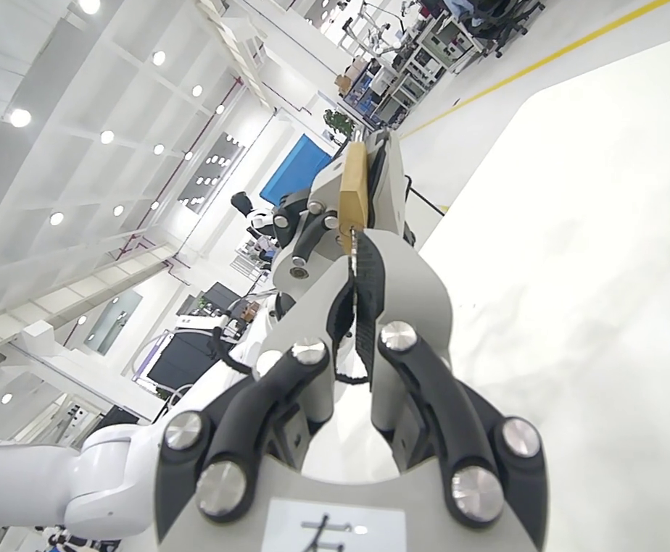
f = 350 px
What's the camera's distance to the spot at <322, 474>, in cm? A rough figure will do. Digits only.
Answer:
46
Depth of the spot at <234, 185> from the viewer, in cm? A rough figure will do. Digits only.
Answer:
600
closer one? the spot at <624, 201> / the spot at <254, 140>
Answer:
spot at <624, 201>
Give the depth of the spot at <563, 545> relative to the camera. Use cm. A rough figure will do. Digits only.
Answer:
18
